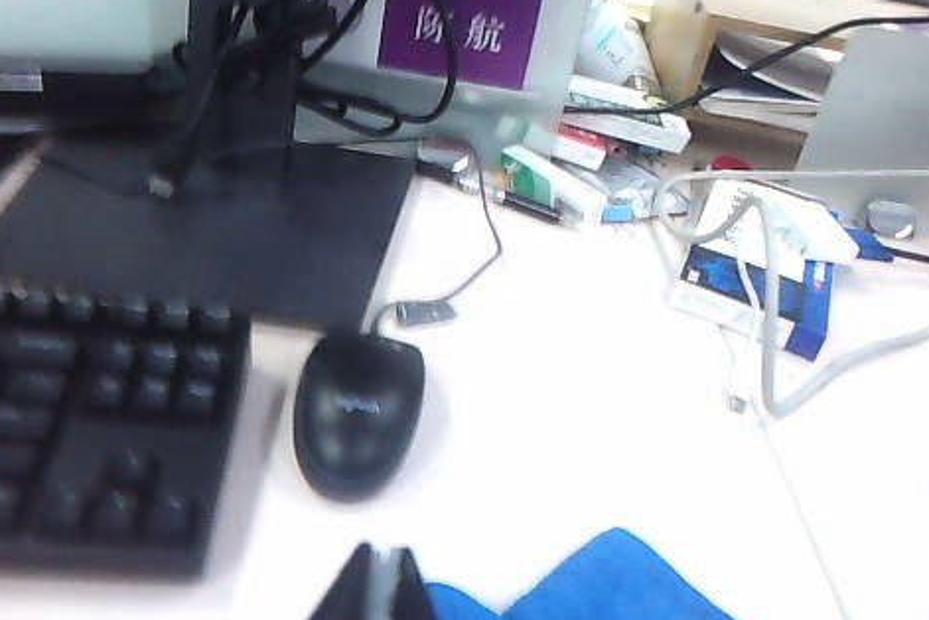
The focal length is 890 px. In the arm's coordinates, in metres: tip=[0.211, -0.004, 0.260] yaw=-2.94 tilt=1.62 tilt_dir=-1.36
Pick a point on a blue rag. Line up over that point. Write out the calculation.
Blue rag: at (614, 609)
Spot straight below the gripper: below the picture
Error right in the picture ≈ 0.102 m
Error up in the picture ≈ 0.194 m
Picture right, in the arm's axes = (cos(yaw), sin(yaw)) = (cos(-2.94), sin(-2.94)) = (-0.980, -0.200)
Picture up, in the arm's axes = (-sin(yaw), cos(yaw)) = (0.200, -0.980)
Move = error right × picture right + error up × picture up = 0.102 × (-0.980, -0.200) + 0.194 × (0.200, -0.980) = (-0.061, -0.211) m
Target = tip + move = (0.211, -0.004) + (-0.061, -0.211) = (0.150, -0.215) m
Distance to move = √((-0.061)² + (-0.211)²) = 0.220 m
Lined up before the move (within 0.02 m)? 0.220 ≥ 0.02, so no
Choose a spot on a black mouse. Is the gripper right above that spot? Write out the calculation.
Black mouse: at (359, 393)
Spot straight below the gripper: below the picture
Error right in the picture ≈ -0.017 m
Error up in the picture ≈ 0.270 m
Picture right, in the arm's axes = (cos(yaw), sin(yaw)) = (cos(-2.94), sin(-2.94)) = (-0.980, -0.200)
Picture up, in the arm's axes = (-sin(yaw), cos(yaw)) = (0.200, -0.980)
Move = error right × picture right + error up × picture up = -0.017 × (-0.980, -0.200) + 0.270 × (0.200, -0.980) = (0.071, -0.261) m
Target = tip + move = (0.211, -0.004) + (0.071, -0.261) = (0.282, -0.265) m
Distance to move = √(0.071² + (-0.261)²) = 0.270 m
Lined up (within 0.02 m)? 0.270 ≥ 0.02, so no
